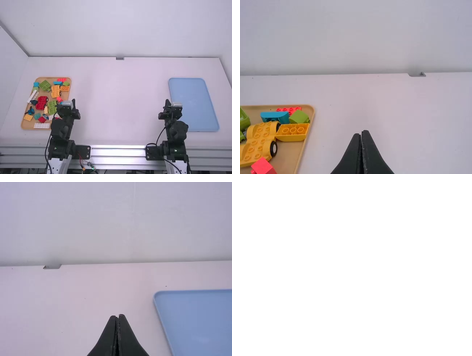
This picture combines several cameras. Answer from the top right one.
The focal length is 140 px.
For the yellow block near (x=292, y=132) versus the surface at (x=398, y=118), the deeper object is the surface at (x=398, y=118).
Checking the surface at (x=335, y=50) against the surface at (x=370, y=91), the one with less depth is the surface at (x=370, y=91).
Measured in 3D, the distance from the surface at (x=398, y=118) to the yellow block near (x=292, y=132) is 25.2 cm.
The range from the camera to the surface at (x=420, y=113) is 37.9 cm.
